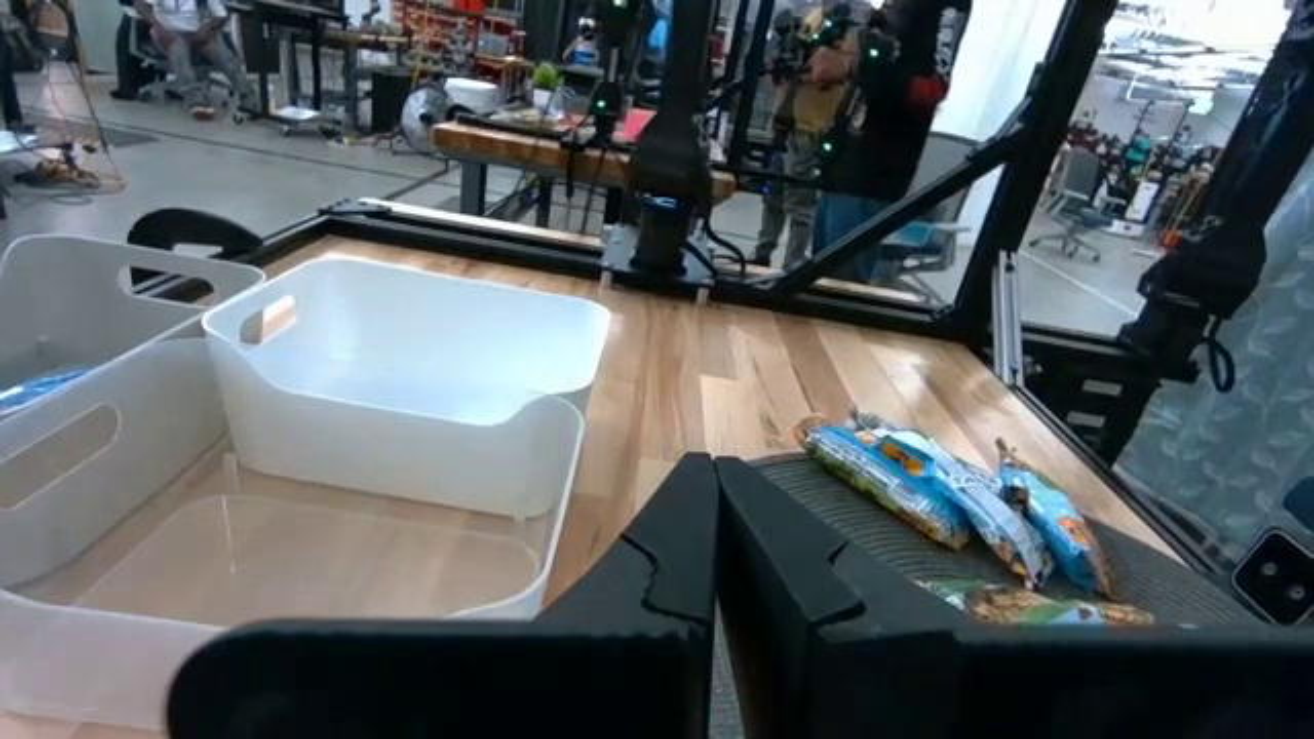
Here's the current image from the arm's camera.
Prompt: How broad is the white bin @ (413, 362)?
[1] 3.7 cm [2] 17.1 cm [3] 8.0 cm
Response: [2]

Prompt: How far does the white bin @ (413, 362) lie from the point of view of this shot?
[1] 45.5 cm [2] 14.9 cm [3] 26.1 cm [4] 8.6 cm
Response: [1]

